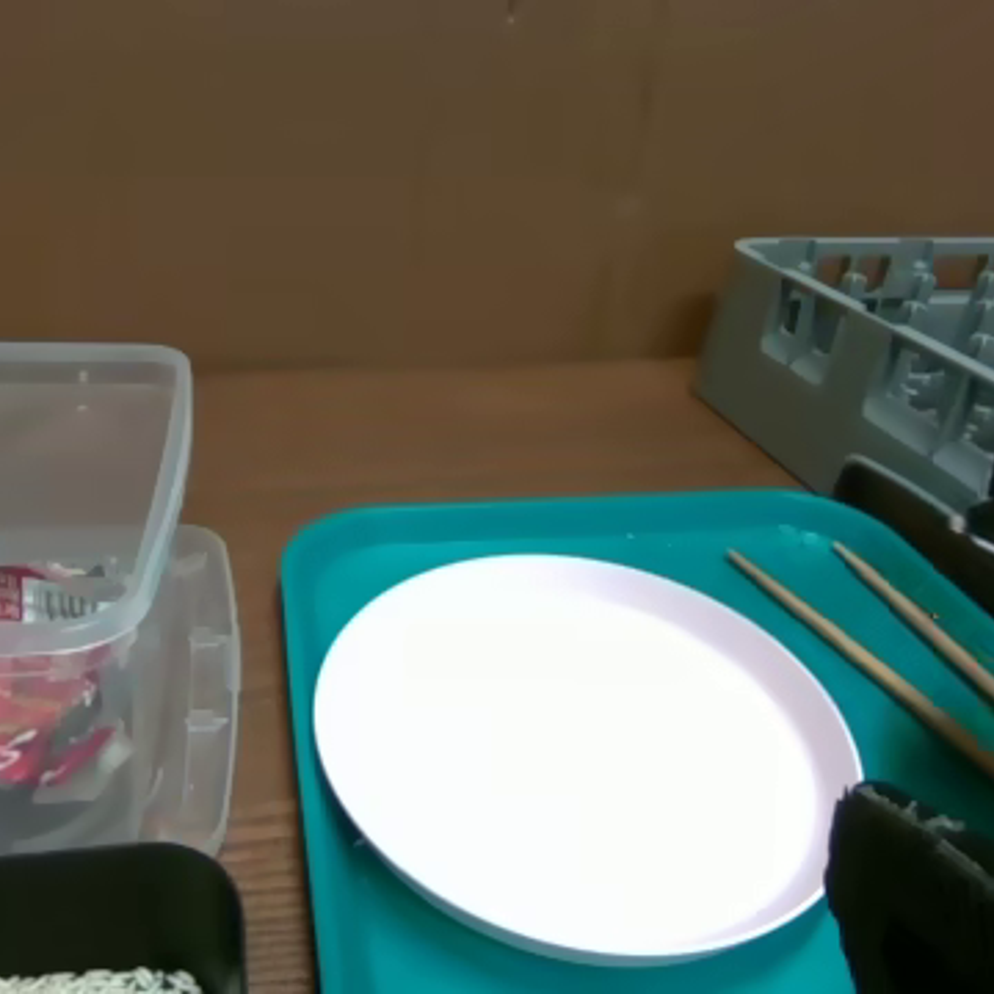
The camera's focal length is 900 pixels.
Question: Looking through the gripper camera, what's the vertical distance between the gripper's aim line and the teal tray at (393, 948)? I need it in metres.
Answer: 0.155 m down.

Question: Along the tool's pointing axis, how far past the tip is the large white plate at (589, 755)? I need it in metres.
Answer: 0.175 m.

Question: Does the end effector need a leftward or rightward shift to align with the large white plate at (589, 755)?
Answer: Right.

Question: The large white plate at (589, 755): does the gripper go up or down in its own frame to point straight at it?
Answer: Down.

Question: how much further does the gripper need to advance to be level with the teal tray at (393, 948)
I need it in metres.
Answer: 0.102 m.

